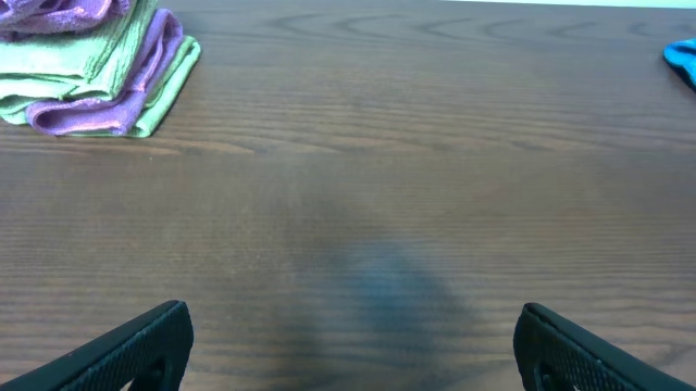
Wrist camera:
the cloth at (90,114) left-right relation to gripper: left
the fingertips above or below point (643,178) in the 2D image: below
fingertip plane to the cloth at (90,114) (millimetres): 208
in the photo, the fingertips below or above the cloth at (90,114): below
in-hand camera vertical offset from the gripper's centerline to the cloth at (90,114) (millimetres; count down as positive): -8
